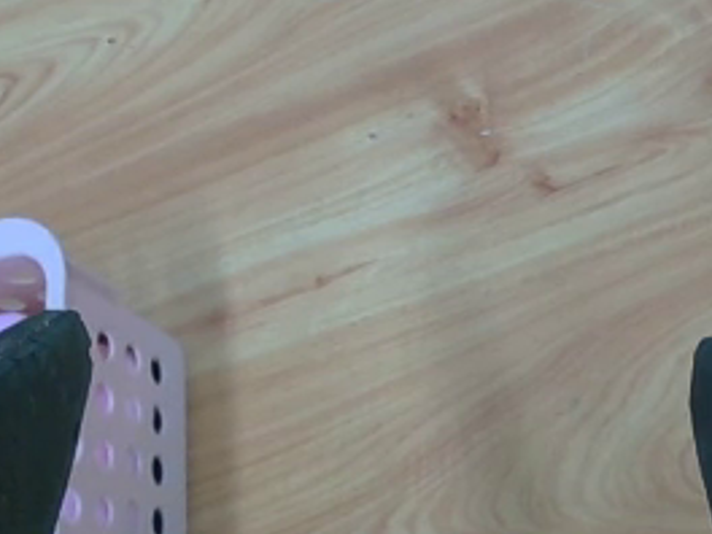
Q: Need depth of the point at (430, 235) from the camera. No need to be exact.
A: 329 millimeters
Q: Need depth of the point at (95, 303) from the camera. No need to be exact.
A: 287 millimeters
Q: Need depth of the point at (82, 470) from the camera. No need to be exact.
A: 268 millimeters
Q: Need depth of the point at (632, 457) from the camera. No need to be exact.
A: 289 millimeters
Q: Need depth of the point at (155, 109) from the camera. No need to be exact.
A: 381 millimeters
